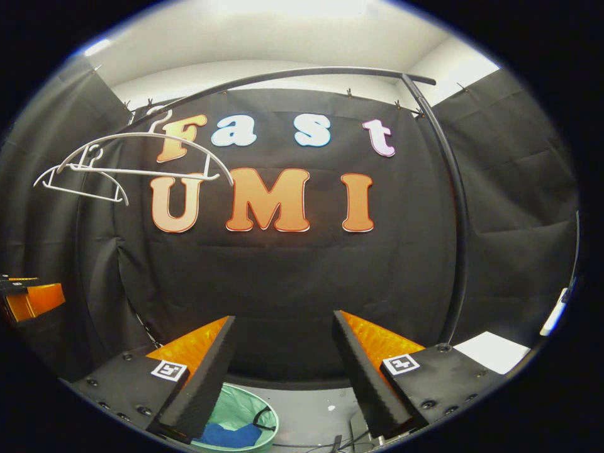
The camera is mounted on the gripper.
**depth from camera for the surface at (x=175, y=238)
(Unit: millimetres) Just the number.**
815

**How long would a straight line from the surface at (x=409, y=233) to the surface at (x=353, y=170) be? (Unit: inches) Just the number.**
19.5

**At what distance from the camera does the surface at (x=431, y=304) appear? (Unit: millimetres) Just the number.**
980

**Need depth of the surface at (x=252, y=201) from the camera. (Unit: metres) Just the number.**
0.885

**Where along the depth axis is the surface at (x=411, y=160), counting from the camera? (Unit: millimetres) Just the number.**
1108

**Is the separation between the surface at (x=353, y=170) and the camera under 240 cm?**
yes

